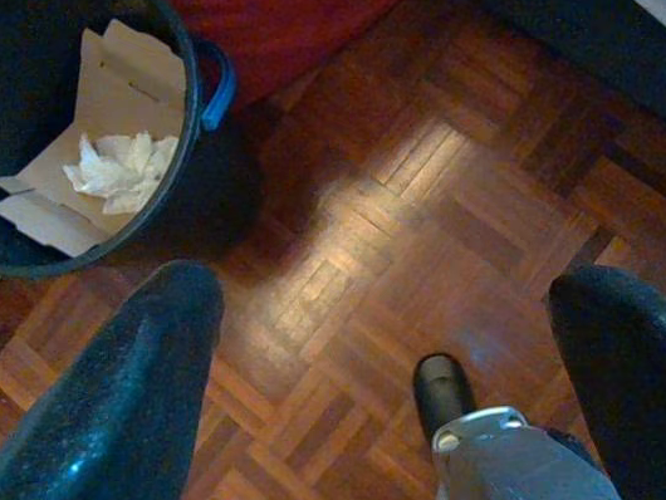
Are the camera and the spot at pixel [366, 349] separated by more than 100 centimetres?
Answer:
no
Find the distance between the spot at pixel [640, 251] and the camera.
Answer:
about 60.3 centimetres
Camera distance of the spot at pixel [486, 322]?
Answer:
about 61.9 centimetres
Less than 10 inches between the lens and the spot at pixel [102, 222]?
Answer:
no
